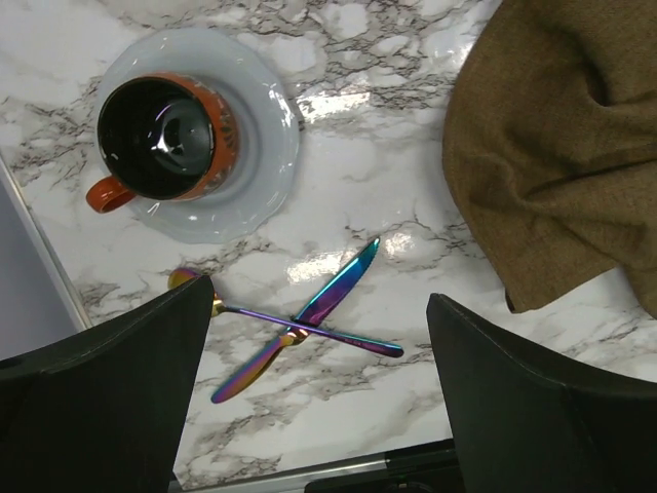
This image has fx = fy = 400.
| the spot at pixel (490, 390) vs the spot at pixel (363, 392) nearer camera | the spot at pixel (490, 390) |
| the spot at pixel (329, 256) distance to camera | 0.324 meters |
| deeper object, the orange cup vs the spot at pixel (65, 460) | the orange cup |
| the utensils @ (306, 327) distance from viewpoint | 0.341 meters |
